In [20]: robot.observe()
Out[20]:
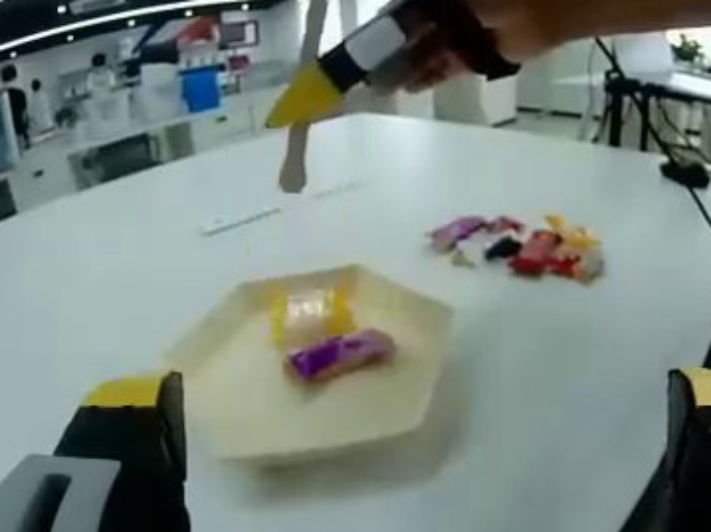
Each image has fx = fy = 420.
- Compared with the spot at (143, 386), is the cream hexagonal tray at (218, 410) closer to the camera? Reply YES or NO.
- NO
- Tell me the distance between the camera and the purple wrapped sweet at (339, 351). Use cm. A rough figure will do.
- 31 cm
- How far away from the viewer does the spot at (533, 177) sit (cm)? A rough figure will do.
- 63 cm
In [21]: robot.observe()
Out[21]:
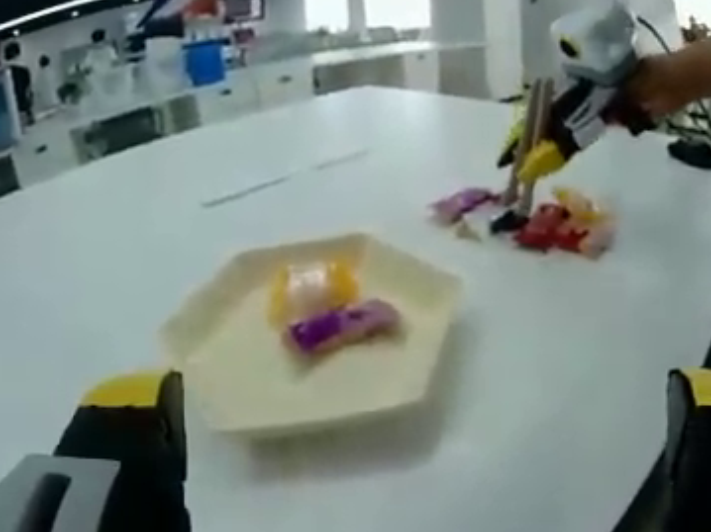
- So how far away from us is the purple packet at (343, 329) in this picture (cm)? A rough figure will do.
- 30 cm
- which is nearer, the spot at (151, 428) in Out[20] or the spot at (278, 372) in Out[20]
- The spot at (151, 428) in Out[20]
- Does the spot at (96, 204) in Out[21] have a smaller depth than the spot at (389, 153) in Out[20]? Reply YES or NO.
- YES
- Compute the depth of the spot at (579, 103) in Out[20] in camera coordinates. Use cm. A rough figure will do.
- 391 cm
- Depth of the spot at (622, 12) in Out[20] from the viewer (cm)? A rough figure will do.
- 18 cm
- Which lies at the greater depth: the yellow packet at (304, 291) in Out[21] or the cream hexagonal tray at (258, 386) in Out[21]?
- The yellow packet
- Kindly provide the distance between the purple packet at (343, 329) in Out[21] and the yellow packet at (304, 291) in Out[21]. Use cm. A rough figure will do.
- 5 cm
